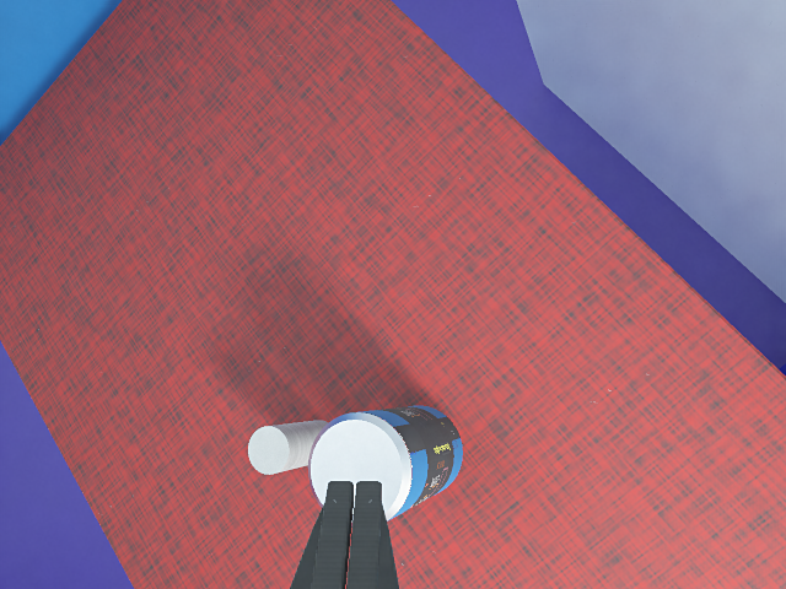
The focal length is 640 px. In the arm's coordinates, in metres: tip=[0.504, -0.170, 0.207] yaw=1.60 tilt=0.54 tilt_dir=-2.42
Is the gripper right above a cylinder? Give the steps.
Cylinder: pixel (283, 446)
Spot straight below the gripper: (526, 425)
Offset right in the image: about -0.153 m
Offset up in the image: about -0.013 m
Image right, in the arm's axes = (cos(yaw), sin(yaw)) = (cos(1.60), sin(1.60)) = (-0.029, 1.000)
Image up, in the arm's axes = (-sin(yaw), cos(yaw)) = (-1.000, -0.029)
Move = offset right * image right + offset up * image up = -0.153 * (-0.029, 1.000) + (-0.013) * (-1.000, -0.029) = (0.017, -0.153) m
Target = tip + move = (0.504, -0.170) + (0.017, -0.153) = (0.521, -0.323) m
Distance to move = sqrt(0.017^2 + (-0.153)^2) = 0.154 m
Lined up (within 0.02 m)? 0.154 >= 0.02, so no
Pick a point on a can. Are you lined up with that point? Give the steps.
Can: pixel (388, 454)
Spot straight below the gripper: (526, 425)
Offset right in the image: about -0.058 m
Offset up in the image: about -0.010 m
Image right, in the arm's axes = (cos(yaw), sin(yaw)) = (cos(1.60), sin(1.60)) = (-0.029, 1.000)
Image up, in the arm's axes = (-sin(yaw), cos(yaw)) = (-1.000, -0.029)
Move = offset right * image right + offset up * image up = -0.058 * (-0.029, 1.000) + (-0.010) * (-1.000, -0.029) = (0.012, -0.058) m
Target = tip + move = (0.504, -0.170) + (0.012, -0.058) = (0.516, -0.228) m
Distance to move = sqrt(0.012^2 + (-0.058)^2) = 0.059 m
Lined up (within 0.02 m)? 0.059 >= 0.02, so no
